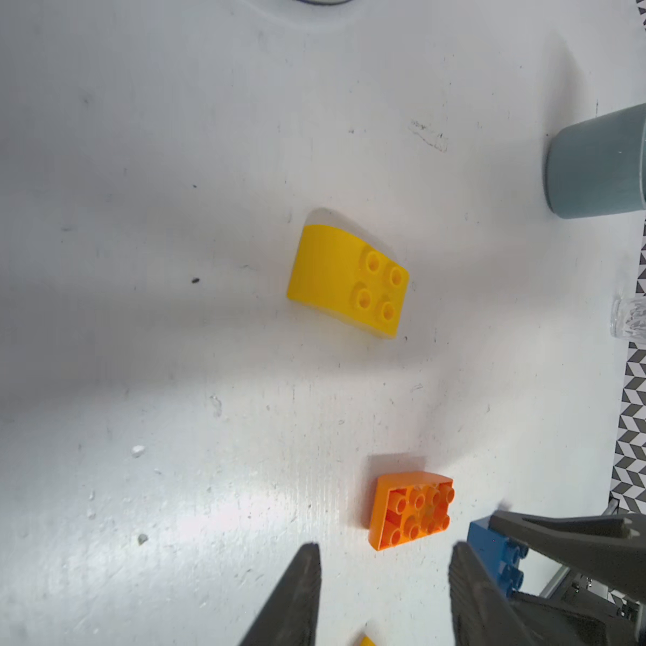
Input: If the end effector should aim straight at the curved yellow brick, what in-plane move is needed?
Output: Left by 7 mm and up by 41 mm.
Input: how much further forward from fingertips to the curved yellow brick
Output: 96 mm.
